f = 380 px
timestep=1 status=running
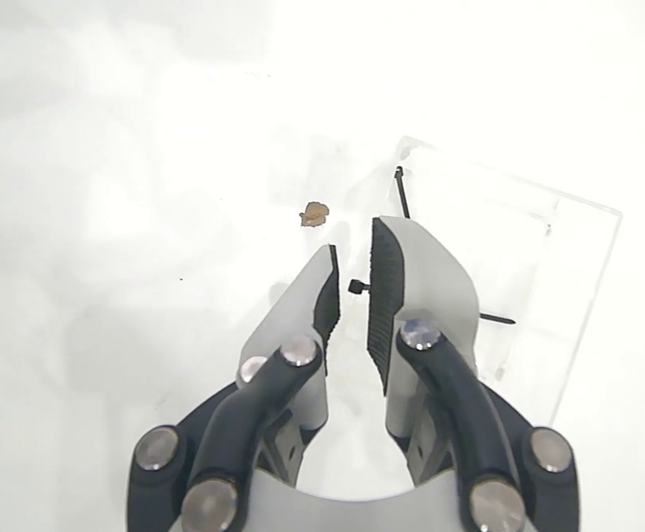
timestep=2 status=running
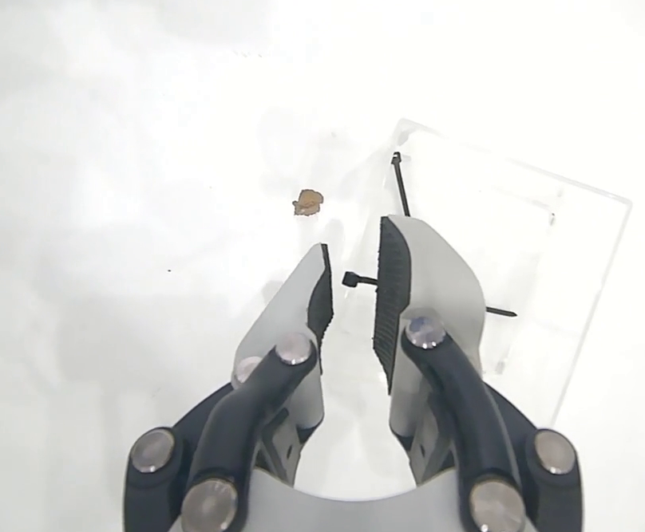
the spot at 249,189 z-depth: 174 millimeters
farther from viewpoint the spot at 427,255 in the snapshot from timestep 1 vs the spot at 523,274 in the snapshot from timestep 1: the spot at 523,274 in the snapshot from timestep 1
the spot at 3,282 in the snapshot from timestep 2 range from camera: 185 millimeters
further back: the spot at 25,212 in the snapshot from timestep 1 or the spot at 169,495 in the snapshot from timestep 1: the spot at 25,212 in the snapshot from timestep 1
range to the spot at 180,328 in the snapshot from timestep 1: 192 millimeters
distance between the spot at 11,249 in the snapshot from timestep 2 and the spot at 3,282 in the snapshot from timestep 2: 16 millimeters
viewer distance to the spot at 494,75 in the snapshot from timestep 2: 160 millimeters
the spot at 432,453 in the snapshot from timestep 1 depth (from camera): 77 millimeters
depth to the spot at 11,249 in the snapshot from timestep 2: 182 millimeters
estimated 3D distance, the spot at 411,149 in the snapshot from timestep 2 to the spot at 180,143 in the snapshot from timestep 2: 102 millimeters
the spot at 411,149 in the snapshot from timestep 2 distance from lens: 168 millimeters
